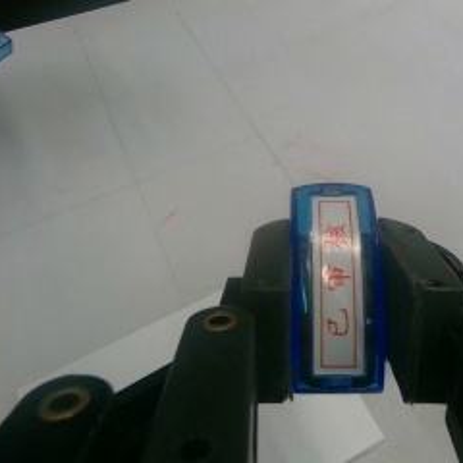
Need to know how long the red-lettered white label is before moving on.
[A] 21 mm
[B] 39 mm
[B]
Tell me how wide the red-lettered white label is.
10 mm.
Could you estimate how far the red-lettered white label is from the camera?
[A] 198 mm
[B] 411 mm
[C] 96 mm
[C]
